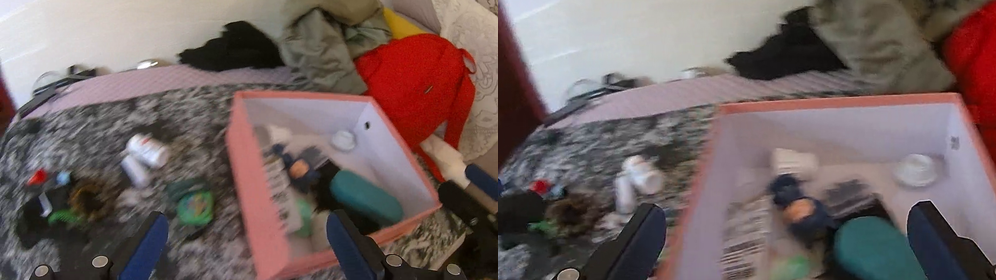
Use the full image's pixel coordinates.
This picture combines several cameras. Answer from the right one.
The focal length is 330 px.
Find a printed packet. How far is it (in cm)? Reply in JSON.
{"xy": [743, 245], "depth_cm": 37.1}
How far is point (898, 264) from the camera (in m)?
0.289
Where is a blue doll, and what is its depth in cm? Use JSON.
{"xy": [802, 209], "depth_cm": 39.6}
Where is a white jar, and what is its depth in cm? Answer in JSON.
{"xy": [794, 161], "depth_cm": 46.7}
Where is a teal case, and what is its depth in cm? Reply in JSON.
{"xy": [880, 262], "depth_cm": 29.5}
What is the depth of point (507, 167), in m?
0.625
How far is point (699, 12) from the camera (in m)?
0.826
